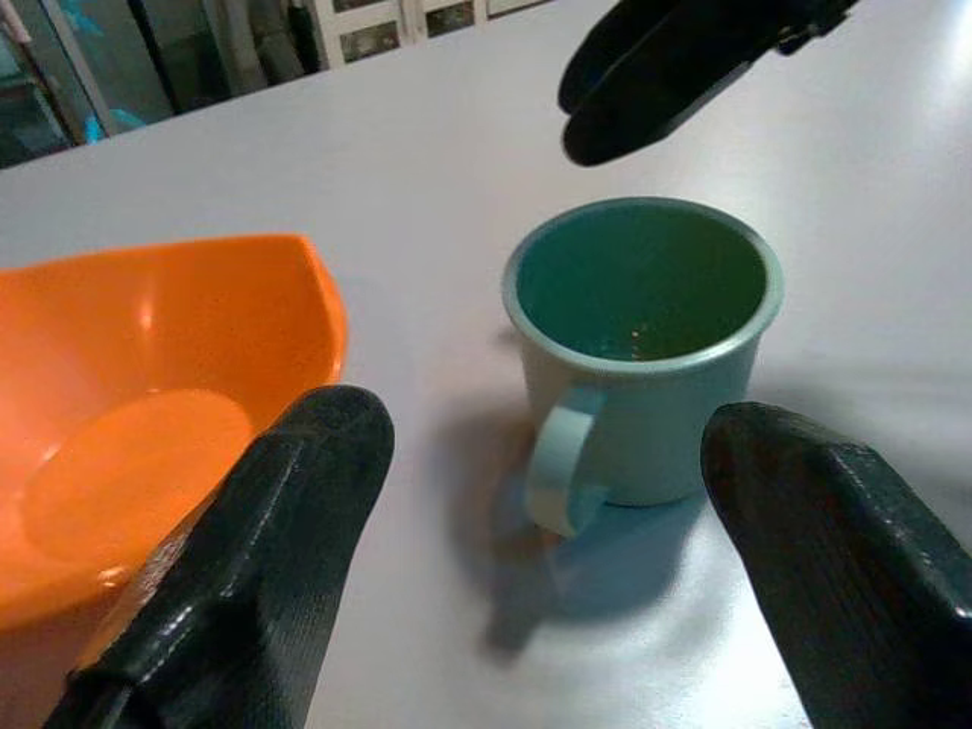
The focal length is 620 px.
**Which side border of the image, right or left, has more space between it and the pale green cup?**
Left.

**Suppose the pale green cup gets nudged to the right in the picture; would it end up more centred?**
No.

